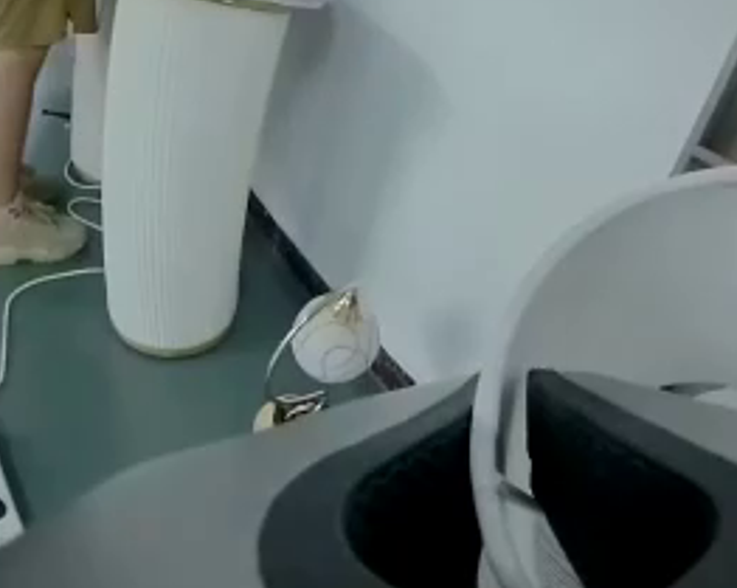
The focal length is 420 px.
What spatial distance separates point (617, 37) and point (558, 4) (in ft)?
0.390

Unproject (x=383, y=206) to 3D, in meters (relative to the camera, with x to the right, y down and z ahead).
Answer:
(0.029, -0.184, 0.908)

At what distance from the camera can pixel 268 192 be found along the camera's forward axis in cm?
132.6

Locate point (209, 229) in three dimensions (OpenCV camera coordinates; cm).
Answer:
(-31.3, -11.5, 85.0)

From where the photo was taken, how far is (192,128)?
0.693m

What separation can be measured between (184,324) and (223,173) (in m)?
0.332

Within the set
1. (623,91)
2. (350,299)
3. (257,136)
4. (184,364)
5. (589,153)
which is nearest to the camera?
(623,91)

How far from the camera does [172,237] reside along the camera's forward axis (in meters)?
0.822

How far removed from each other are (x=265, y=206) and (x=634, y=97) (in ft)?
3.718

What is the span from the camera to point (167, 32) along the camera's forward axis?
56.3 cm

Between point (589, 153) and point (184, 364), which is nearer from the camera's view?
point (589, 153)

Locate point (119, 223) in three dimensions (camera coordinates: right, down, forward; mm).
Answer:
(-474, -108, 797)

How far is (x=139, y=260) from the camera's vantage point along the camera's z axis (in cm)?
83.8

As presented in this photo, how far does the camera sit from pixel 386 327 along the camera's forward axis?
0.995m

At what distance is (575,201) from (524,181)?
95 millimetres

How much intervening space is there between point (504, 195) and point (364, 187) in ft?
1.249

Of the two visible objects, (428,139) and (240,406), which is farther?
(240,406)

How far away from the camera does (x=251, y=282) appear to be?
117.1 cm

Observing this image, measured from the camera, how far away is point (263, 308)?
111.4 centimetres

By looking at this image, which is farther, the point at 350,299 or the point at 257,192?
the point at 257,192

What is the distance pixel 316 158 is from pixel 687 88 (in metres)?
0.884

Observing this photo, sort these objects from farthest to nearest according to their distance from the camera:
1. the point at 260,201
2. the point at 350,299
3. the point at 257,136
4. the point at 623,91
the point at 260,201
the point at 257,136
the point at 350,299
the point at 623,91

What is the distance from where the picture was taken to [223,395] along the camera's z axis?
2.981 ft
